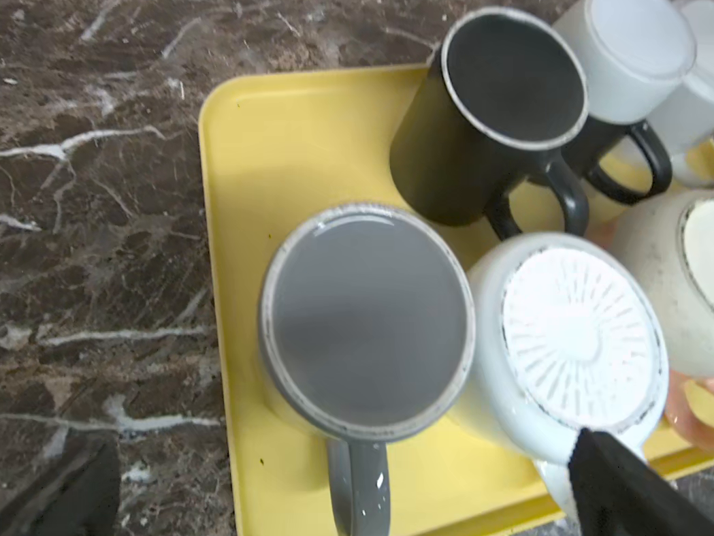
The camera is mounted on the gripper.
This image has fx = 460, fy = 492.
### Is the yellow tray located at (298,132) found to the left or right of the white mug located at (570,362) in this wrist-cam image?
left

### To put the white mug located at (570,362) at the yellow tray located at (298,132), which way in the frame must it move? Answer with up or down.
up

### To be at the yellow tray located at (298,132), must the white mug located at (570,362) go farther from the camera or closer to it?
farther

